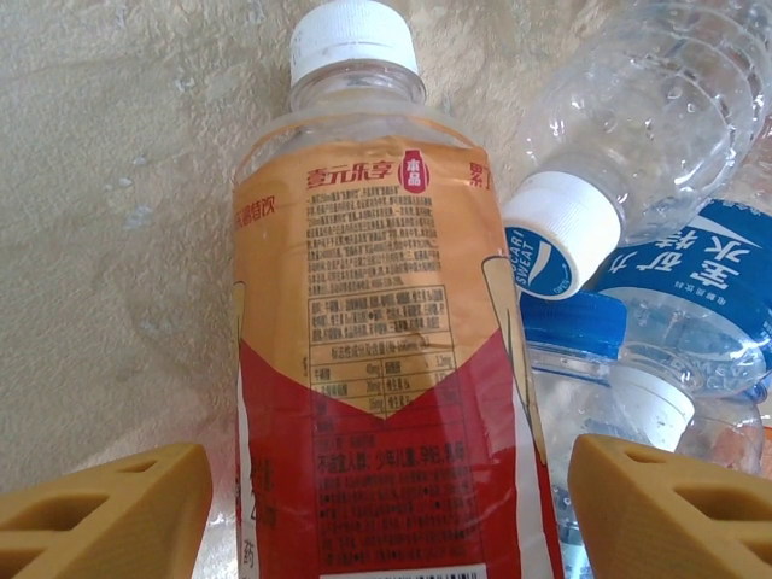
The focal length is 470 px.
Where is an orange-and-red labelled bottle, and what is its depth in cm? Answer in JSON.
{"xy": [386, 338], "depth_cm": 7.5}
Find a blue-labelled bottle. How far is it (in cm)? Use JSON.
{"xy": [706, 284], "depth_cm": 15.2}
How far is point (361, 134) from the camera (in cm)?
8.6
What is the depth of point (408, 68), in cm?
10.3
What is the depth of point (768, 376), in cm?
15.5
